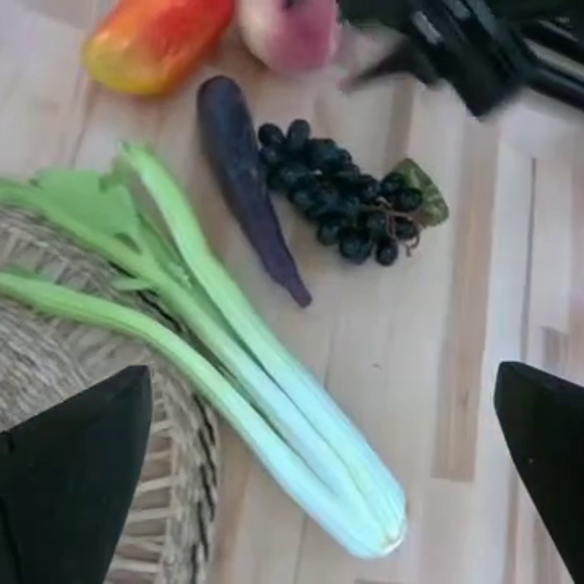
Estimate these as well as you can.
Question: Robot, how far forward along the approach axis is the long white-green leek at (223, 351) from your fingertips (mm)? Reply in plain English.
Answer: I'd say 198 mm.

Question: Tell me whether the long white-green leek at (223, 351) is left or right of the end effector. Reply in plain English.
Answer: From what I can see, left.

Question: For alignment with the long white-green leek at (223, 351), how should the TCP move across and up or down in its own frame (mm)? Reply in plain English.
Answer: Move 43 mm left and 87 mm down.

